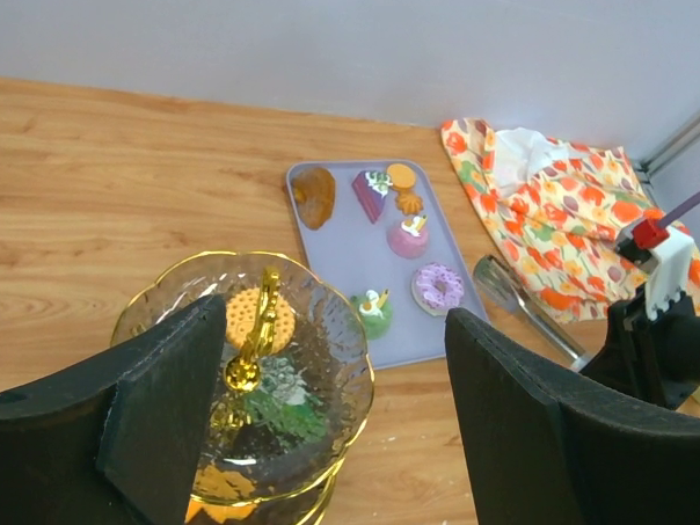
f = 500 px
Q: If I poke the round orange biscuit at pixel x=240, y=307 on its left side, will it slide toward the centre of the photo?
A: yes
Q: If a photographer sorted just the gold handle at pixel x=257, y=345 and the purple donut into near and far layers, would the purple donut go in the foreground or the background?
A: the background
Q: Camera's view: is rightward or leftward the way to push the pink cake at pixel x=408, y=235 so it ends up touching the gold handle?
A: leftward
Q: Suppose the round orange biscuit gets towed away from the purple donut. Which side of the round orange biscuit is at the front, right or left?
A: left
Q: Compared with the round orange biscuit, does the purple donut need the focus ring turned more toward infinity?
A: yes
